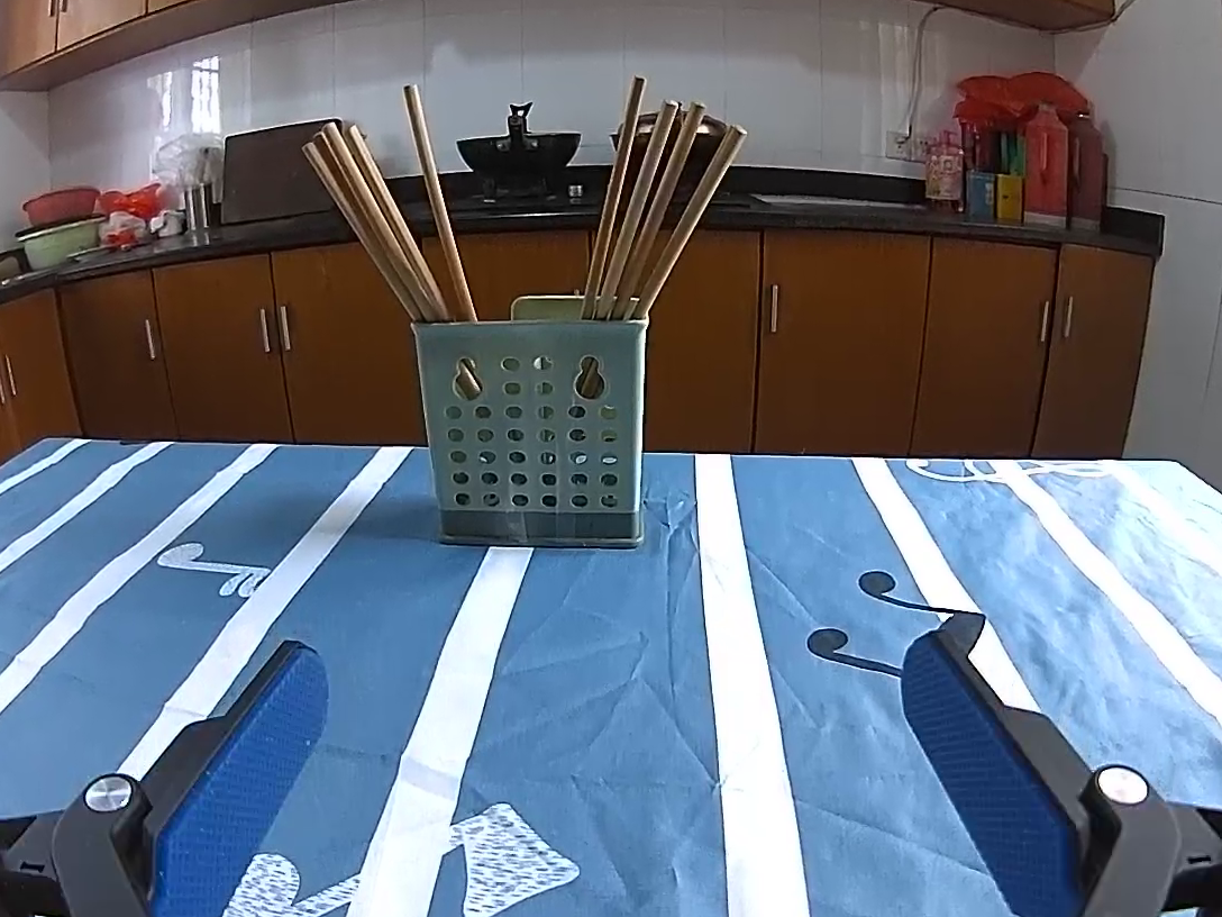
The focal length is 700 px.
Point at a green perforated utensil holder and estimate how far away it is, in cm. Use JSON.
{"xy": [534, 406], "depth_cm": 39.5}
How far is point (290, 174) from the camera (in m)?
1.850
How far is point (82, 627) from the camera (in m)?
0.317
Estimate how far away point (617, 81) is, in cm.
184.1
